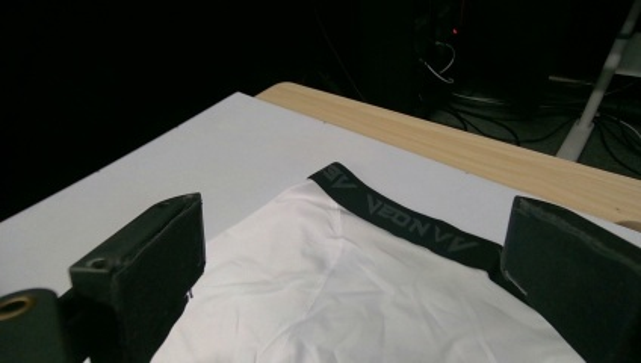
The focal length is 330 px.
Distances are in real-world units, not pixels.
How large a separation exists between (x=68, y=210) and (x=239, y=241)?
0.784ft

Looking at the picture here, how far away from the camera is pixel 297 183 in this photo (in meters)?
0.365

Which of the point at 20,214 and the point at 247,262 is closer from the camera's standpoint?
the point at 247,262

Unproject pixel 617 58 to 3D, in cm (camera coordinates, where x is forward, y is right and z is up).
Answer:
(115.0, 104.6, 43.3)

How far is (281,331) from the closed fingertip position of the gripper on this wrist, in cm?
17.2

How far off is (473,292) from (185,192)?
314 mm

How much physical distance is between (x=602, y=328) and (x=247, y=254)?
0.271 meters

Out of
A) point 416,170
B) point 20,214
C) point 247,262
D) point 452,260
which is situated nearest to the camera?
point 452,260

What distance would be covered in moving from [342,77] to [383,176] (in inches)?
47.05

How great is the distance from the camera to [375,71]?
1376mm

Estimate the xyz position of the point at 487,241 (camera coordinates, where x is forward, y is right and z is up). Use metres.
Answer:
(0.268, 0.137, -0.049)

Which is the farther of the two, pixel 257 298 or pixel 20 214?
pixel 20 214

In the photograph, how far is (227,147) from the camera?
0.442m

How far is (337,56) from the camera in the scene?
1.408 m

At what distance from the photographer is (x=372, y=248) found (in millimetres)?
285

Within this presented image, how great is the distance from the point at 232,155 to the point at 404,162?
21.7 cm

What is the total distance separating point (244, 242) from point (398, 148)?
20.5cm

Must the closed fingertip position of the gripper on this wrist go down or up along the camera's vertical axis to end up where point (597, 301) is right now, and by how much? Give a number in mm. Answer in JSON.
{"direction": "down", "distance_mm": 17}

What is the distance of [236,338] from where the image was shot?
245 mm

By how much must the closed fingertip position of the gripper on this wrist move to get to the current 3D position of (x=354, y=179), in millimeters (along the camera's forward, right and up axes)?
(231, 27, 9)

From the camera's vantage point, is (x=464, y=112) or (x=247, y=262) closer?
(x=247, y=262)

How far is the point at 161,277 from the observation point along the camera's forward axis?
69 millimetres

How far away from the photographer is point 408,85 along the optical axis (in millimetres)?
1348

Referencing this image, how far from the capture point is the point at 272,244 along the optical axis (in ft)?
1.006

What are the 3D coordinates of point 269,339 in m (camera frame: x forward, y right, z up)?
(0.240, -0.037, -0.116)

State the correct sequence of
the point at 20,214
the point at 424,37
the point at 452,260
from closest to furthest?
the point at 452,260, the point at 20,214, the point at 424,37

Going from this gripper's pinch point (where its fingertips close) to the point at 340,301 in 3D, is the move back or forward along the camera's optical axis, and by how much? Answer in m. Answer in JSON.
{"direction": "forward", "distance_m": 0.141}
